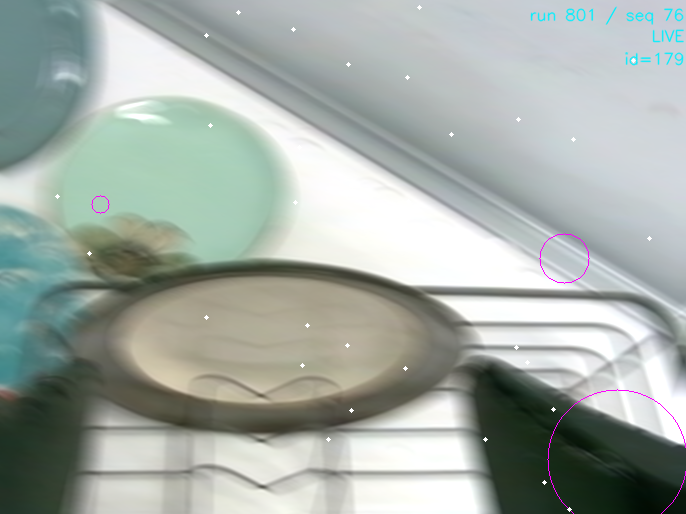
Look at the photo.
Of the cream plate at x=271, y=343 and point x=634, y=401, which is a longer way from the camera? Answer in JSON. {"estimate": "point x=634, y=401"}
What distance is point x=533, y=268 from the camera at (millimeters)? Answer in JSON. {"estimate_mm": 578}
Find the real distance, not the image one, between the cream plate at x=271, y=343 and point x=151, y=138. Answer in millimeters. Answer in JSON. {"estimate_mm": 279}
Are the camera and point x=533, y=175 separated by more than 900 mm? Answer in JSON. {"estimate": false}
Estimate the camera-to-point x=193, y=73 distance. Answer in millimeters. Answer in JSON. {"estimate_mm": 629}
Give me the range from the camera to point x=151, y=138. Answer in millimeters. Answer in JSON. {"estimate_mm": 565}
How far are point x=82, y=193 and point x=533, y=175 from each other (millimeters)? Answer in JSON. {"estimate_mm": 404}
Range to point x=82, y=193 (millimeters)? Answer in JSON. {"estimate_mm": 520}
